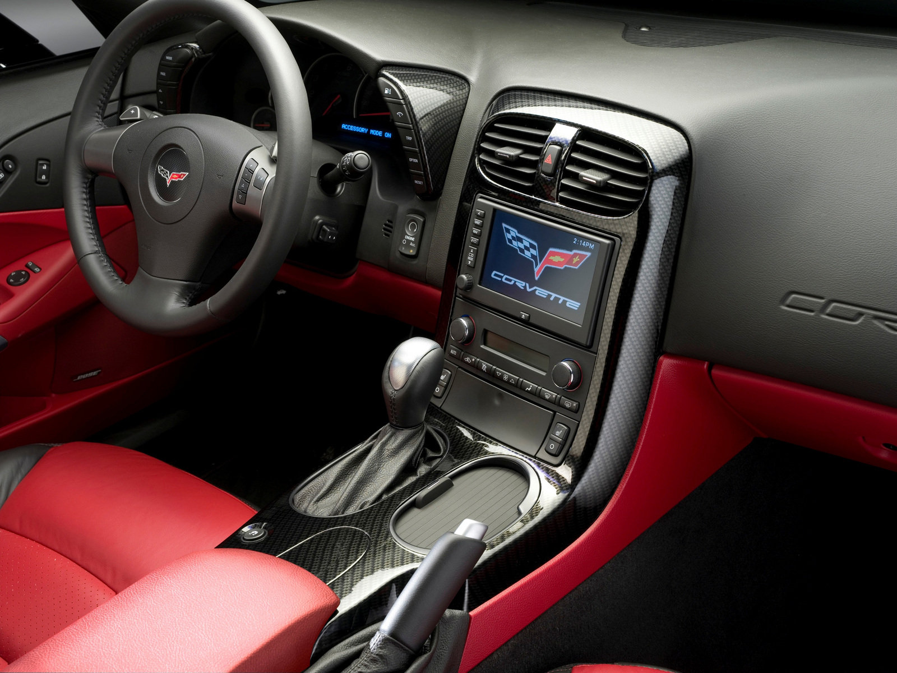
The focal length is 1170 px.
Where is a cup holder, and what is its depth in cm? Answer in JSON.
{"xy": [468, 499], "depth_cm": 110.6}
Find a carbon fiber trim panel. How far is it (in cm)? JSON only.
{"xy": [599, 416], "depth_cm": 111.6}
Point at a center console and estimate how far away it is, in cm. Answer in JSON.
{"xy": [513, 361], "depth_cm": 118.4}
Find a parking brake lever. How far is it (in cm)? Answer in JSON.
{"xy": [434, 585], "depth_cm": 83.1}
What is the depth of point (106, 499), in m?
1.132
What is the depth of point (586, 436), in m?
1.117
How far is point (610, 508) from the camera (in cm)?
112.9
